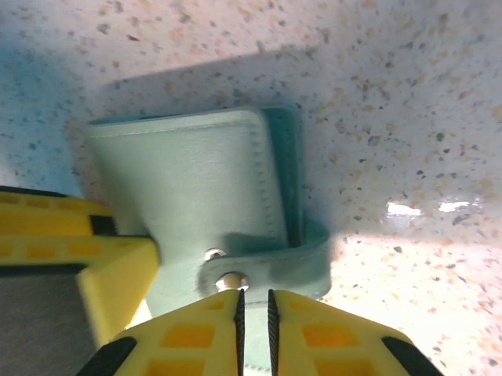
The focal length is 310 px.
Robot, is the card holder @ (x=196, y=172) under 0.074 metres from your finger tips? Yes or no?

yes

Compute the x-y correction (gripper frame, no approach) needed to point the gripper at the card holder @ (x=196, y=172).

0.020 metres left, 0.033 metres up

